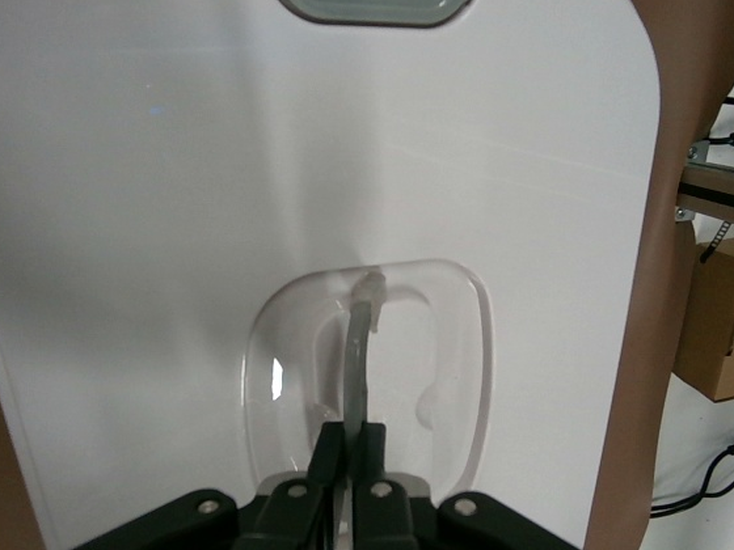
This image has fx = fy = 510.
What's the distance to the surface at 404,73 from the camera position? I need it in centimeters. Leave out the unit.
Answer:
18.3
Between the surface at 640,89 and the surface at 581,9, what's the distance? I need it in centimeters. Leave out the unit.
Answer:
4.3
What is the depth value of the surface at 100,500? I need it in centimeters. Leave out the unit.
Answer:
20.0
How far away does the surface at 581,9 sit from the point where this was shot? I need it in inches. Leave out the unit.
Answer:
7.4
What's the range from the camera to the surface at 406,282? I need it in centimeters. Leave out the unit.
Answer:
19.7
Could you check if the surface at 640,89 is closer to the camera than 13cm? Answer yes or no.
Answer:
no
